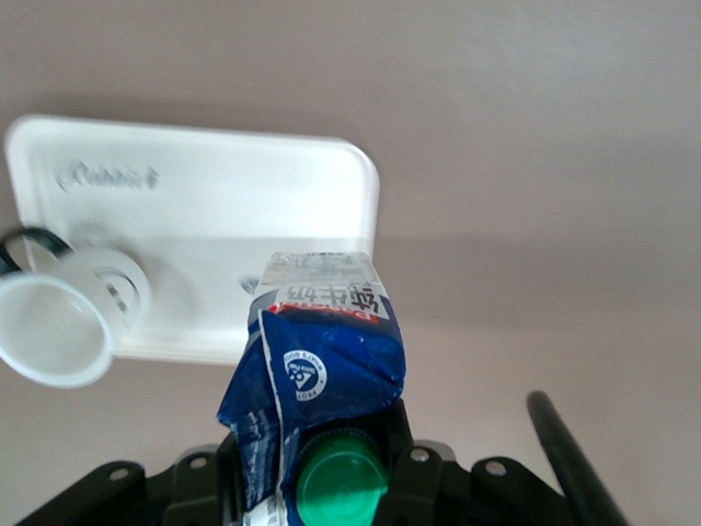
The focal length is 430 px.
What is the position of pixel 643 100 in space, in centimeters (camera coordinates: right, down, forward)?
(24.1, -13.7, 34.9)

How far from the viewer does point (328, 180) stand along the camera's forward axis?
36.6 centimetres

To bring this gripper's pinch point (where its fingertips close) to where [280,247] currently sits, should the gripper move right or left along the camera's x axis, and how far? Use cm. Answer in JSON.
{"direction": "left", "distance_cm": 5.5}

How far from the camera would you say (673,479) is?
0.506 meters

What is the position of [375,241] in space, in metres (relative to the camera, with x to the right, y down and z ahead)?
(0.020, -0.021, 0.392)

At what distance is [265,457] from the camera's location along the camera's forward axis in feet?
0.425

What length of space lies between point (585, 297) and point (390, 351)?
348 millimetres

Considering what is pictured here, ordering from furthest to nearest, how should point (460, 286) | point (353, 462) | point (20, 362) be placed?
point (460, 286)
point (20, 362)
point (353, 462)

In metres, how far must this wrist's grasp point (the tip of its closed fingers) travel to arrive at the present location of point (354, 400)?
0.034

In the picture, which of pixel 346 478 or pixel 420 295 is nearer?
pixel 346 478

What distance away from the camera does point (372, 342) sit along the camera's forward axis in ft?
0.462

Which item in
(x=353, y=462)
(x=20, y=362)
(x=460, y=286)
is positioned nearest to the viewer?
(x=353, y=462)

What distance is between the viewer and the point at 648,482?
1.663 ft

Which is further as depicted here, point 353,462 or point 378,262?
point 378,262

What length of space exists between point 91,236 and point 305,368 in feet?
1.106

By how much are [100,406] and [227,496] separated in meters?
0.457

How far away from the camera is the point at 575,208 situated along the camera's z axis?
0.382 m

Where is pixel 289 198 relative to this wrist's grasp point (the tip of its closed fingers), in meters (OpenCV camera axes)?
(-0.045, -0.118, 0.209)

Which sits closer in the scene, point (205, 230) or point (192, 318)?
point (205, 230)

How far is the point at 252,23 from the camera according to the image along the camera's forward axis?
12.85 inches

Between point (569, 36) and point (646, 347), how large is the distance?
31.7cm

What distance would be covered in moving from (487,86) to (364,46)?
105mm

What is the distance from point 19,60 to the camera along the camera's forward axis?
33.6 centimetres

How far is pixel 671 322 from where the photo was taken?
426mm

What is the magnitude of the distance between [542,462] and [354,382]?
463mm

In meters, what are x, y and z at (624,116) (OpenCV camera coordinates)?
(0.229, -0.125, 0.353)

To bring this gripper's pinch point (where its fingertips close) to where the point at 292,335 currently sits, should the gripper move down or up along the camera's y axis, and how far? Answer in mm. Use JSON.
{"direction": "up", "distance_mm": 36}
